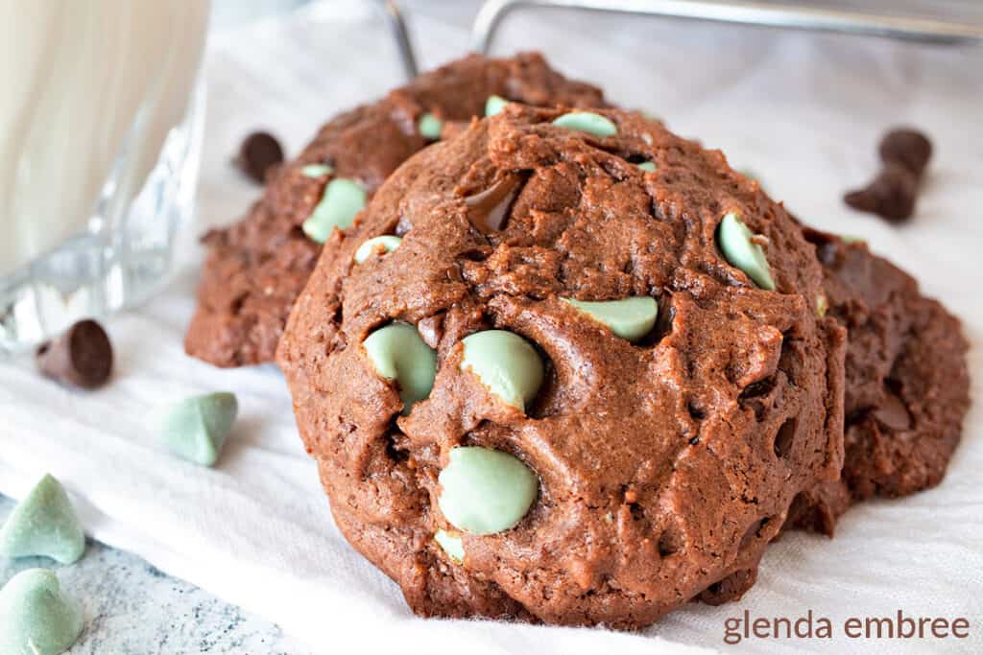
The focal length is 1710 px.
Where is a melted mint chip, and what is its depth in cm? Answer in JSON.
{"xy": [486, 490], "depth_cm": 19.4}
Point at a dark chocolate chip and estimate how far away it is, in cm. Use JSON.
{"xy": [78, 356], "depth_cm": 24.7}
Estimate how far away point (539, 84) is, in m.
0.262
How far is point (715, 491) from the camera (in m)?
0.196
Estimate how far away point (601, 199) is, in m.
0.211
